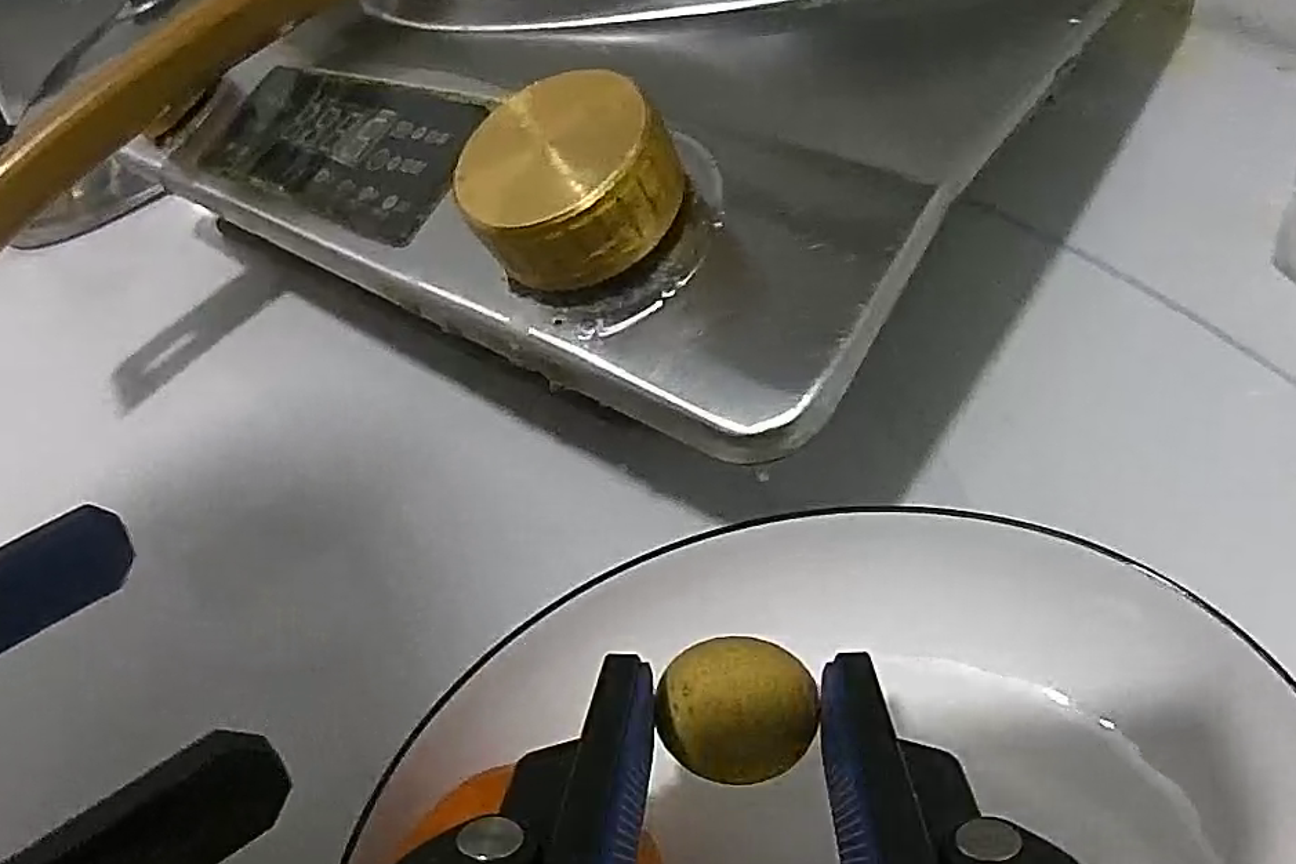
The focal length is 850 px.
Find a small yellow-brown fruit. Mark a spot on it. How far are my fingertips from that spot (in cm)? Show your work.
Where the fingertips would meet: at (741, 687), depth: about 12.9 cm
Small yellow-brown fruit: at (737, 708), depth: about 11.8 cm
Forward = object depth - fingertip depth = 11.8 - 12.9 = -1.1 cm
Right of the fingertips: about -0.1 cm
Down from the fingertips: about 0.0 cm
Total distance = sqrt(forward^2 + right^2 + down^2) = sqrt((-1.1)^2 + (-0.1)^2 + 0.0^2) = 1.1 cm
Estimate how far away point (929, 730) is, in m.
0.149
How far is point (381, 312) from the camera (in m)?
0.263
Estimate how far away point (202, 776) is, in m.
0.090
